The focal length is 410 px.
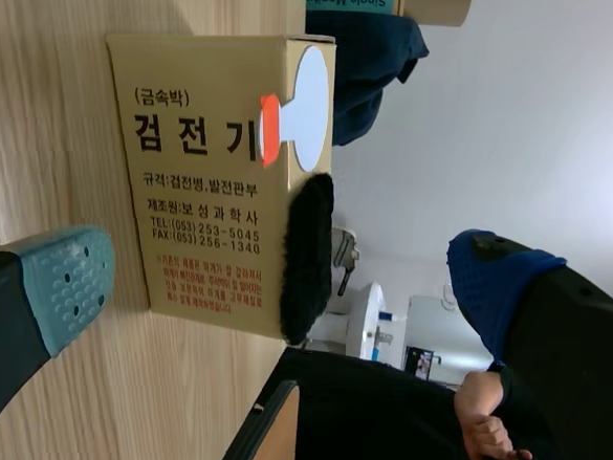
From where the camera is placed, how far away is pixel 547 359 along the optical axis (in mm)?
79

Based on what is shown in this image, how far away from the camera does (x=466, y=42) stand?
3.638 feet

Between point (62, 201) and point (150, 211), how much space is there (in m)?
0.052

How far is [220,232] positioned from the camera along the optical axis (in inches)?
9.54

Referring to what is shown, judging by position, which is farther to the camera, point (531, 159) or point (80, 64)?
point (531, 159)

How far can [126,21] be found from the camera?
0.764ft

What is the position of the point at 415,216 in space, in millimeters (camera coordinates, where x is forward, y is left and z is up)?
(2035, -545, 68)

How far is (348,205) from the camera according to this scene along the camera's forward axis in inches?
82.74

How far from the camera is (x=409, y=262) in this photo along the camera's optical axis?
2556 millimetres

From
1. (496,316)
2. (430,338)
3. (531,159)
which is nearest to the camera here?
(496,316)

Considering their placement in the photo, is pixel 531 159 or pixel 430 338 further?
pixel 430 338

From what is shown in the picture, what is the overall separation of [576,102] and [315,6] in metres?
1.009

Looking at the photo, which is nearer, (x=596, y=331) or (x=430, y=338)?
(x=596, y=331)

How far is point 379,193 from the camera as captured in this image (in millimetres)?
1921

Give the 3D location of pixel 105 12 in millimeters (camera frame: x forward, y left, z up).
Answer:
(218, 107, 116)

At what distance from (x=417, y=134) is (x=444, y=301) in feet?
4.423

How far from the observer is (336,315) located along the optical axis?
2471 mm

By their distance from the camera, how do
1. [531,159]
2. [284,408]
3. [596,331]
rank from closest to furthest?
[596,331] < [284,408] < [531,159]

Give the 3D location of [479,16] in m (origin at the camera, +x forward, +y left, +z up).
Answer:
(1.036, -0.446, 0.552)

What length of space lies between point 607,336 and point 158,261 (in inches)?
9.72

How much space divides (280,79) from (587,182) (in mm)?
1682

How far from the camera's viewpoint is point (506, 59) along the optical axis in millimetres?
1125

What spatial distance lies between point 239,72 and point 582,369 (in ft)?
0.612
